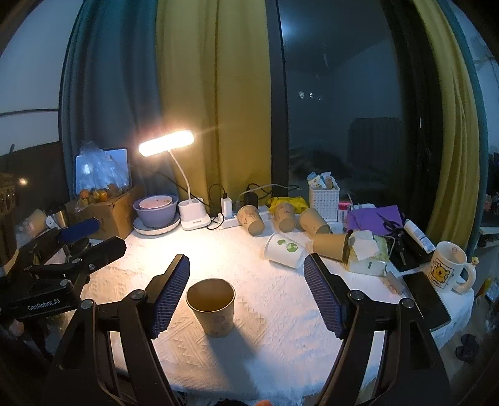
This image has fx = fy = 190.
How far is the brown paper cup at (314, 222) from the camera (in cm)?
55.2
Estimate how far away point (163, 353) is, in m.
0.215
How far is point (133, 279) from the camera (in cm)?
37.5
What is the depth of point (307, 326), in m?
0.266
